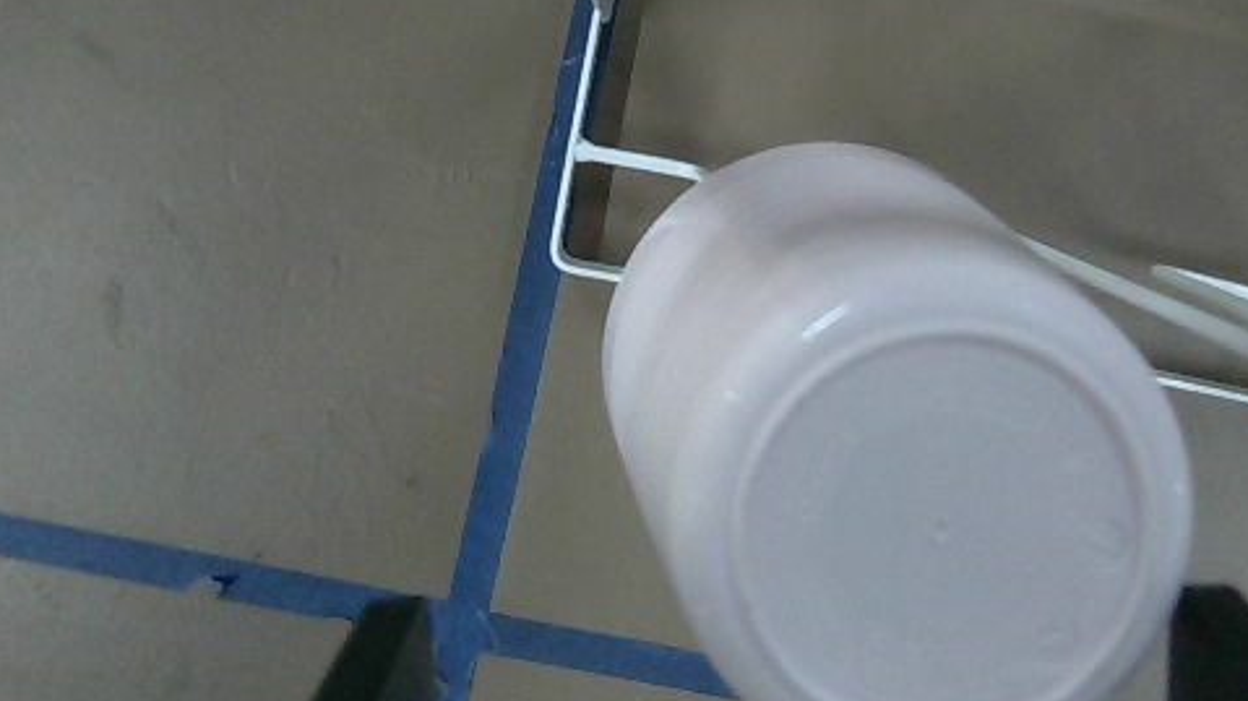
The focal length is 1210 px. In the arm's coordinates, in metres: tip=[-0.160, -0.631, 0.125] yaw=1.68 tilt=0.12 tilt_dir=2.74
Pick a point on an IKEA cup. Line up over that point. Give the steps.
IKEA cup: at (907, 564)
Going straight down, the gripper lands at: (792, 618)
Offset right in the picture ≈ 0.008 m
Offset up in the picture ≈ 0.017 m
Picture right, in the arm's axes = (cos(yaw), sin(yaw)) = (cos(1.68), sin(1.68)) = (-0.109, 0.994)
Picture up, in the arm's axes = (-sin(yaw), cos(yaw)) = (-0.994, -0.109)
Move = offset right × picture right + offset up × picture up = 0.008 × (-0.109, 0.994) + 0.017 × (-0.994, -0.109) = (-0.018, 0.006) m
Goal = tip + move = (-0.160, -0.631) + (-0.018, 0.006) = (-0.178, -0.625) m
Length of the move = √((-0.018)² + 0.006²) = 0.019 m
Lined up before moving (within 0.02 m)? 0.019 < 0.02, so yes
